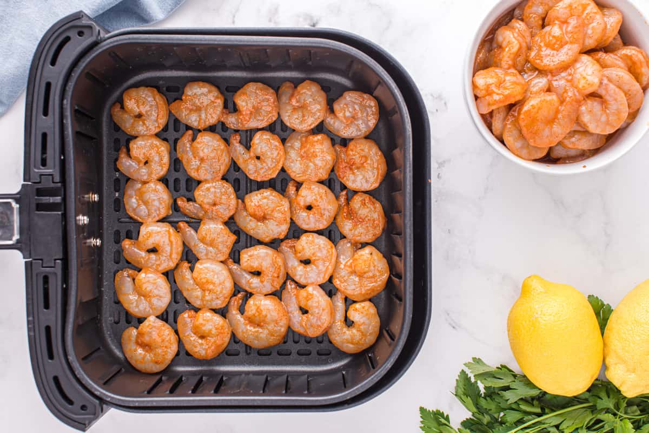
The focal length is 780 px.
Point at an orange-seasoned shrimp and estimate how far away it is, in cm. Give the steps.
Pixel: (357, 329)
Edges: (341, 293), (358, 352)
Apparent size = √((358 − 341)² + (352 − 293)²) = 61 px
Real size ≈ 4.5 cm
Depth = focal length × real size / apparent size = 780 × 4.5 / 61 = 57.5 cm
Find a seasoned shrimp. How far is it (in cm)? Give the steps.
Pixel: (359, 270)
Edges: (340, 240), (375, 295)
Apparent size = √((375 − 340)² + (295 − 240)²) = 65 px
Real size ≈ 4.8 cm
Depth = focal length × real size / apparent size = 780 × 4.8 / 65 = 57.6 cm
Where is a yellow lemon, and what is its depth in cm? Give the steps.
Pixel: (555, 336)
Edges: (531, 276), (577, 393)
Apparent size = √((577 − 531)² + (393 − 276)²) = 126 px
Real size ≈ 8.5 cm
Depth = focal length × real size / apparent size = 780 × 8.5 / 126 = 52.6 cm
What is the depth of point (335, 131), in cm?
57.4
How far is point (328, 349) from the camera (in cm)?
58.8
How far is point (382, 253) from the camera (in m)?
0.59
